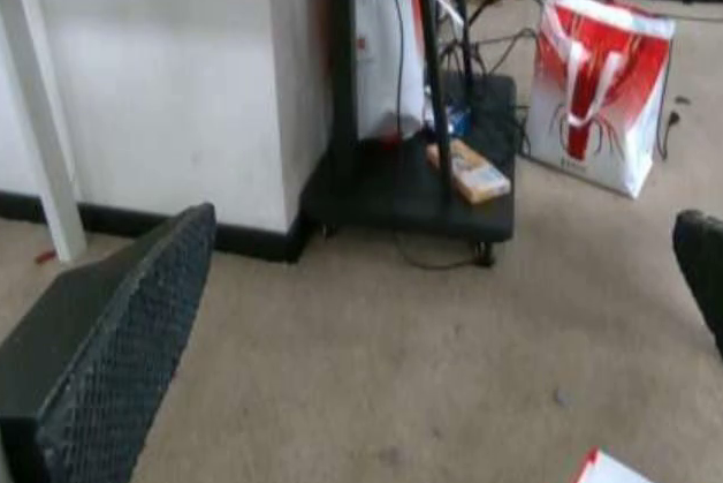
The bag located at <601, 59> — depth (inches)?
47
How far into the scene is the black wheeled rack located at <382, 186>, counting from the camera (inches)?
44
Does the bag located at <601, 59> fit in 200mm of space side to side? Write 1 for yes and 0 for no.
0
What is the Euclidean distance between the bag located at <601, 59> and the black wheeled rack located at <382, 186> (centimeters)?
52
